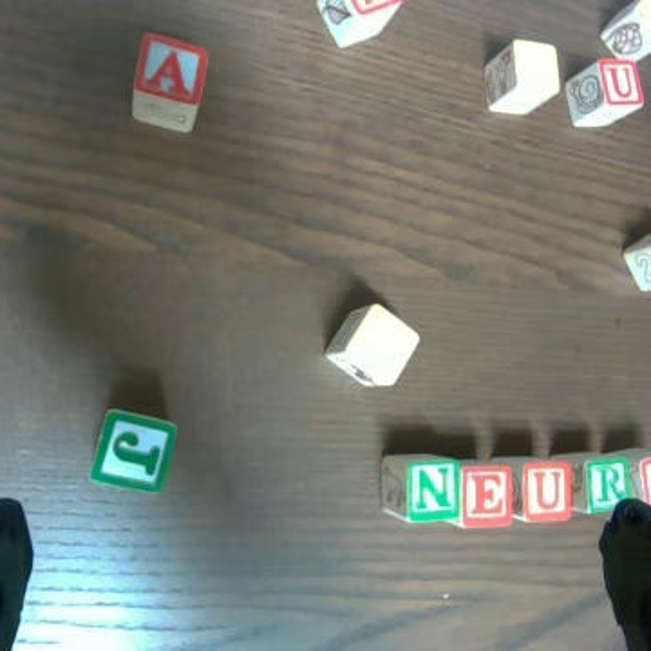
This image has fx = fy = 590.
Question: gripper close to the green cube seen at (136, 442): should it move right or left to back off?
a) right
b) left
Answer: a

Question: gripper close to the pale-sided cube seen at (521, 73): should it move right or left to back off?
a) left
b) right
Answer: a

Question: Assuming the pale-sided cube seen at (521, 73) stays put, should the green cube seen at (136, 442) be carried down or up in the picture to reach it?
a) down
b) up
Answer: b

